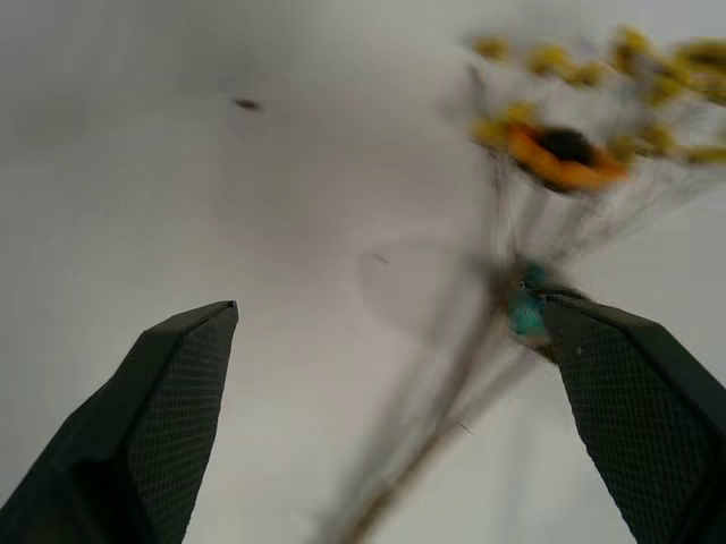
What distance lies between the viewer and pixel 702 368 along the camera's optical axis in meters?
0.068

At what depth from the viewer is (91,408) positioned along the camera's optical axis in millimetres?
63

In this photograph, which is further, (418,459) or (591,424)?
(418,459)

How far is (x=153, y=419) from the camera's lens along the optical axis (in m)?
0.063

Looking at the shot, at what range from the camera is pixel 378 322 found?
0.546 feet

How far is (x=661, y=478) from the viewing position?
66 mm

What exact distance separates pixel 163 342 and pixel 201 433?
20 mm

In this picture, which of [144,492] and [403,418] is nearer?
[144,492]

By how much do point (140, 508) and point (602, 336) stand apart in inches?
3.13

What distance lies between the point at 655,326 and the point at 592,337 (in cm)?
1.0

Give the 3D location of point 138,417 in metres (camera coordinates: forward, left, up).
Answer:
(0.060, 0.030, -0.020)

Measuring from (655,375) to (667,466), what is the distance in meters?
0.013

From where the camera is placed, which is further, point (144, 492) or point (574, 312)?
point (574, 312)

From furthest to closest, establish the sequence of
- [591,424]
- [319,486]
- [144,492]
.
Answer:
1. [319,486]
2. [591,424]
3. [144,492]

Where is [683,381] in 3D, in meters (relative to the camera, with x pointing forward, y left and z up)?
(0.065, -0.048, -0.016)

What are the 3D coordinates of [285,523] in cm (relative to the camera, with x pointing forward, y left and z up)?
(16.1, 2.6, -9.1)

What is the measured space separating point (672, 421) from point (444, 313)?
0.353ft

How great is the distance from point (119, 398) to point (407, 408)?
4.85 inches

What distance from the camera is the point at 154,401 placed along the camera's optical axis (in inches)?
2.50

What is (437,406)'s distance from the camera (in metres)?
0.168

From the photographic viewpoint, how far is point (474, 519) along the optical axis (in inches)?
6.49

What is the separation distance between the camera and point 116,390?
6.5 cm

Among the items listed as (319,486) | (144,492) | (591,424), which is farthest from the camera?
(319,486)
